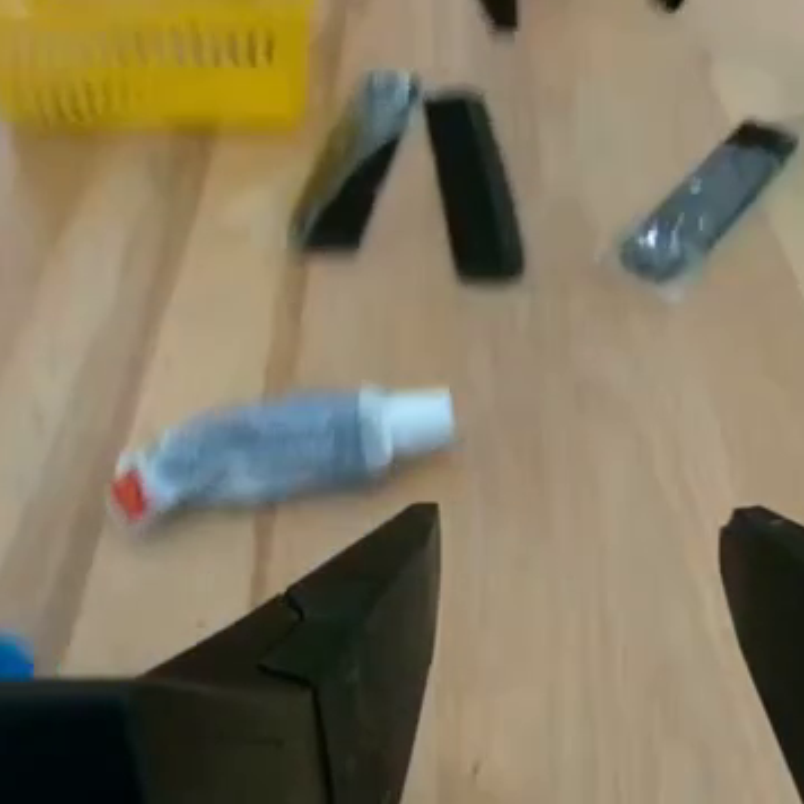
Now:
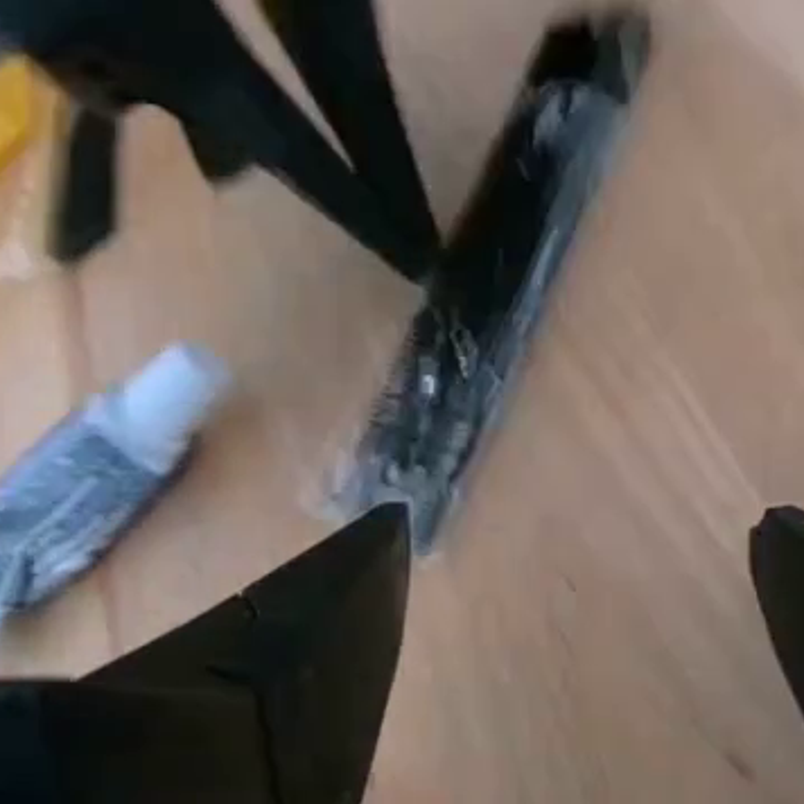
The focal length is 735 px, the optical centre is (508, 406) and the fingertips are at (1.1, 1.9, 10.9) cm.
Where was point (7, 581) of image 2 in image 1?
[195, 481]
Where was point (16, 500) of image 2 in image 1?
[259, 426]
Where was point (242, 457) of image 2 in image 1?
[430, 485]
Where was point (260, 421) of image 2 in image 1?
[456, 469]
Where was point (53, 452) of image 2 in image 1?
[311, 410]
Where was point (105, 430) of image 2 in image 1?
[370, 420]
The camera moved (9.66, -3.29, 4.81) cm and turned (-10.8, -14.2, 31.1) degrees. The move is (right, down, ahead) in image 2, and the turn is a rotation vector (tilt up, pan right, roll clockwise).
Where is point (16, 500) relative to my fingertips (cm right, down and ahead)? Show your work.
In image 1: (259, 426)
Lens distortion: small
Without the rotation = (259, 426) rotated by (10.8, 14.2, -31.1) degrees = (450, 368)
Shift in x = 450 - 16 = 434 px
Pixels from centre = 450 - 508 = -58 px
Depth = (focal length * move right - pixels from centre * move ahead) / shift = (735 * 9.66 - (-58) * 4.81) / 434 = (7100.1 - (-278.98)) / 434 = 7379.08 / 434 = 17.0 cm
Right of the camera = (x - centre x) * depth / focal length = (16 - 508) * 17.0 / 735 = -11.4 cm
Down from the camera = (y - centre y) * depth / focal length = (500 - 406) * 17.0 / 735 = 2.2 cm
Offset = (right, down, depth) - fingertips = (-11.4, 2.2, 17.0) - (1.1, 1.9, 10.9) = (-12.5, 0.3, 6.1) cm
If I closed now, would that point be between the fingertips? no
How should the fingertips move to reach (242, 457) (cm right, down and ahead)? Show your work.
In image 1: (430, 485)
Lens distortion: small
Without the rotation = (430, 485) rotated by (10.8, 14.2, -31.1) degrees = (620, 332)
Shift in x = 620 - 242 = 378 px
Pixels from centre = 620 - 508 = 112 px
Depth = (focal length * move right - pixels from centre * move ahead) / shift = (735 * 9.66 - 112 * 4.81) / 378 = (7100.1 - 538.72) / 378 = 6561.38 / 378 = 17.4 cm
Right of the camera = (x - centre x) * depth / focal length = (242 - 508) * 17.4 / 735 = -6.3 cm
Down from the camera = (y - centre y) * depth / focal length = (457 - 406) * 17.4 / 735 = 1.2 cm
Offset = (right, down, depth) - fingertips = (-6.3, 1.2, 17.4) - (1.1, 1.9, 10.9) = (-7.4, -0.7, 6.5) cm
If I closed now, would that point be between the fingertips? no
